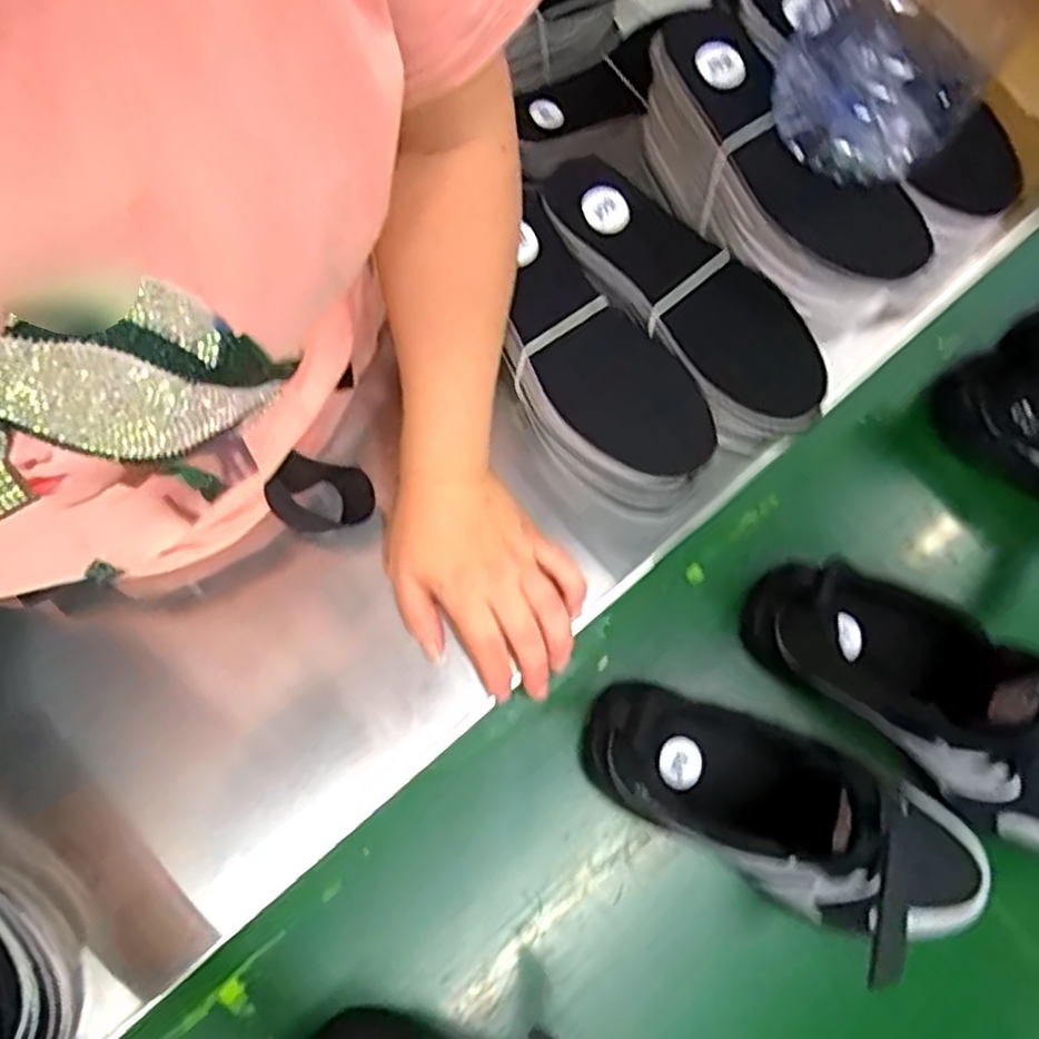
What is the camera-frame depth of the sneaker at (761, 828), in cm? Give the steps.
Opposite edges: (613, 683), (958, 932)
Real size across the line of sight ≈ 22.0 cm
Size in pixels = √((958 − 613)² + (932 − 683)²) = 425 px
Focal length ≈ 780 px
Distance = focal length × real size / size in pixels = 780 × 22.0 / 425 = 40.4 cm
